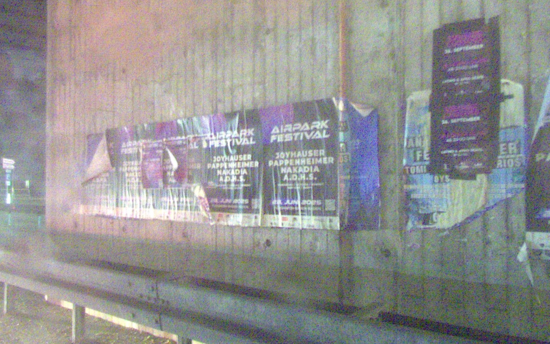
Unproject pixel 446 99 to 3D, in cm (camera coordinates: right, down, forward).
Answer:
(93, -38, 251)

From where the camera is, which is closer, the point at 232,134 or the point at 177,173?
the point at 232,134

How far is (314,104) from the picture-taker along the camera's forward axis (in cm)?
292

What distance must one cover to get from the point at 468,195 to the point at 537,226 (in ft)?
1.08

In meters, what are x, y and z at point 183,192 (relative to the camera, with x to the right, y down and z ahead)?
(-0.77, 0.17, 3.57)

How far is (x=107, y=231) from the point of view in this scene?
4.06 meters

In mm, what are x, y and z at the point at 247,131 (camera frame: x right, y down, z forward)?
(-213, -286, 3214)

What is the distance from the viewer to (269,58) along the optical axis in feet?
10.3

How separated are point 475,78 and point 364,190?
2.80ft

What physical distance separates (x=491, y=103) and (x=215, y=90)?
1.91 metres

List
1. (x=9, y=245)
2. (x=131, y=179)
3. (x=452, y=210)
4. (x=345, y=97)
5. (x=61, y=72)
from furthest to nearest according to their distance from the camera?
(x=9, y=245) → (x=61, y=72) → (x=131, y=179) → (x=345, y=97) → (x=452, y=210)

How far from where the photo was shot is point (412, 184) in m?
2.58

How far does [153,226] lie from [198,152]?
78cm

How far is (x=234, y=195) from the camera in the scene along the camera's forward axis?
10.7 feet

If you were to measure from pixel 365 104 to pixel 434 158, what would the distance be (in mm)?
555

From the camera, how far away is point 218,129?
3355 mm

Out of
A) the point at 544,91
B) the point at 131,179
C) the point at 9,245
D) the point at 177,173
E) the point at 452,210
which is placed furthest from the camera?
the point at 9,245

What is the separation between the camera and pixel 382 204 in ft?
8.93

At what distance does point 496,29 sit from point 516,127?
0.50 m

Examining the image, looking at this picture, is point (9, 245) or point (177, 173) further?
point (9, 245)

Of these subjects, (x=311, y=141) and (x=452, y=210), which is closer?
(x=452, y=210)

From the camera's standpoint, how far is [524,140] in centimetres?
232

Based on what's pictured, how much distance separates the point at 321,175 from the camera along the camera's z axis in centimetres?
289
